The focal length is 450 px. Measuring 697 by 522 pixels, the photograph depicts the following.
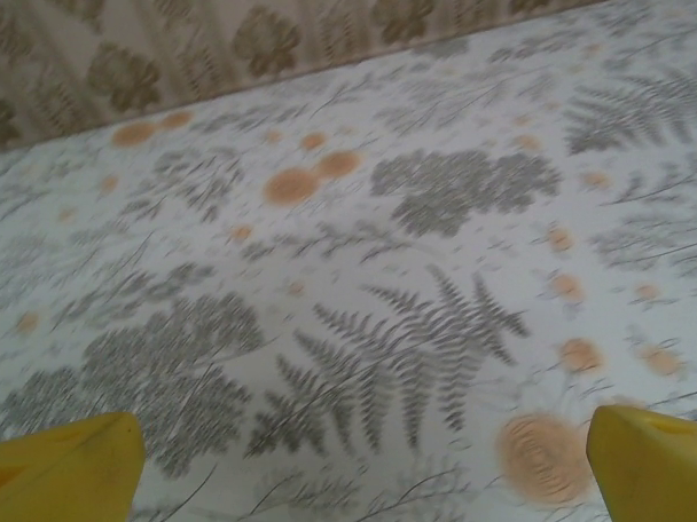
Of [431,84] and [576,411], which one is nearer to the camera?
[576,411]

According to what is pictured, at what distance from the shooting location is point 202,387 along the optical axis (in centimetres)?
24.2

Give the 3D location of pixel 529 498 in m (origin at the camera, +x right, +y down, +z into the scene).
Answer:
(0.078, 0.102, 0.188)

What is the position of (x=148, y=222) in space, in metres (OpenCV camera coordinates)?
(-0.148, -0.028, 0.333)

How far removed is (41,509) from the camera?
0.220 feet

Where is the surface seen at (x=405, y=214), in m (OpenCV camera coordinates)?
(0.038, -0.031, 0.303)

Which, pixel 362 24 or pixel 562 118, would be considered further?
pixel 362 24

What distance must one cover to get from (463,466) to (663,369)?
11.1cm

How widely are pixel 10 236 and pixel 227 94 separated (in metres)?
0.233

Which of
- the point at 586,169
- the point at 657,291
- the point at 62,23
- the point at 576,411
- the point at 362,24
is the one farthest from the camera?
the point at 362,24

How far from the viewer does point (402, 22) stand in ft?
1.507

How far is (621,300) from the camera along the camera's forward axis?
0.241m

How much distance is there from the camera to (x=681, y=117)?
327 mm

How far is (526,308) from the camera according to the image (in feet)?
0.806

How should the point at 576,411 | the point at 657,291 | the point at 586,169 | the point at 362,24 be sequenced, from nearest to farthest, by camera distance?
the point at 576,411 → the point at 657,291 → the point at 586,169 → the point at 362,24

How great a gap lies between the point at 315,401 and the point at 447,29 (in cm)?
42.2

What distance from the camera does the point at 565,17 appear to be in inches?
17.47

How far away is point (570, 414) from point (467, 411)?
48 millimetres

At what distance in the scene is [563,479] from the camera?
19.1cm

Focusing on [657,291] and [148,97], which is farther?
[148,97]

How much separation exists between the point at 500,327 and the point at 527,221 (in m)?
0.083

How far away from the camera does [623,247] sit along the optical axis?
0.262 meters

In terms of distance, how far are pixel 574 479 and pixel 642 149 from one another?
240 millimetres
